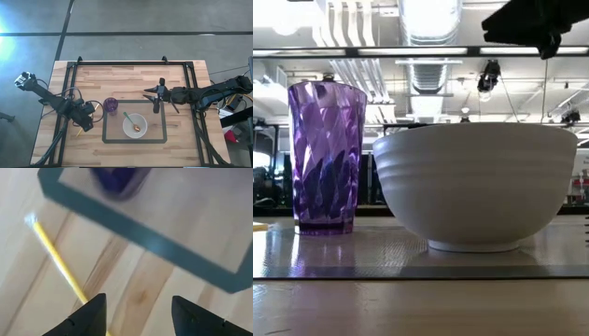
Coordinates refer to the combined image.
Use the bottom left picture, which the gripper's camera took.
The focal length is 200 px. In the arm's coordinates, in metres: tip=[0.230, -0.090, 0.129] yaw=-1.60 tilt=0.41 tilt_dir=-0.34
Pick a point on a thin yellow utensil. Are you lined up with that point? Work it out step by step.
Thin yellow utensil: at (57, 257)
Where the gripper would land: (118, 289)
Gap right in the image ≈ -0.072 m
Gap up in the image ≈ 0.038 m
Image right, in the arm's axes = (cos(yaw), sin(yaw)) = (cos(-1.60), sin(-1.60)) = (-0.029, -1.000)
Image up, in the arm's axes = (-sin(yaw), cos(yaw)) = (1.000, -0.029)
Move = gap right × image right + gap up × image up = -0.072 × (-0.029, -1.000) + 0.038 × (1.000, -0.029) = (0.040, 0.071) m
Goal = tip + move = (0.230, -0.090) + (0.040, 0.071) = (0.270, -0.019) m
Length of the move = √(0.040² + 0.071²) = 0.081 m
Lined up (within 0.02 m)? 0.081 ≥ 0.02, so no
